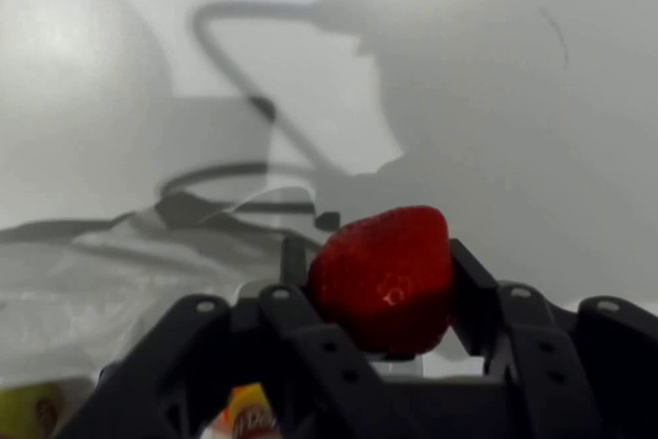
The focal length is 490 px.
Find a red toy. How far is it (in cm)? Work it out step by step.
Pixel: (388, 285)
Edges: (374, 215), (383, 356)
Size in the image = √((383 − 374)² + (356 − 215)²) = 141 px
Real size ≈ 3.9 cm
Depth = focal length × real size / size in the image = 490 × 3.9 / 141 = 13.6 cm
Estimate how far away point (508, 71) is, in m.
0.228
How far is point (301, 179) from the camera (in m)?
0.240
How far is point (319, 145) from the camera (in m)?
0.235
